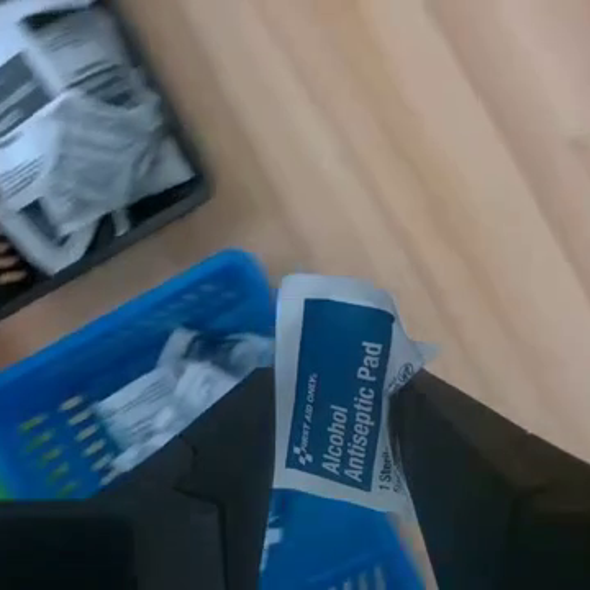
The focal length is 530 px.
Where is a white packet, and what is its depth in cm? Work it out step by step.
Location: (351, 358)
Endpoints: (332, 498), (361, 280)
Apparent size = sqrt((361 - 332)**2 + (498 - 280)**2) = 220 px
True size ~ 4.4 cm
Distance = focal length * true size / apparent size = 530 * 4.4 / 220 = 10.6 cm
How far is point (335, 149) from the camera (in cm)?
21.7
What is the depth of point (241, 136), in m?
0.221
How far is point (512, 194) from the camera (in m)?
0.212
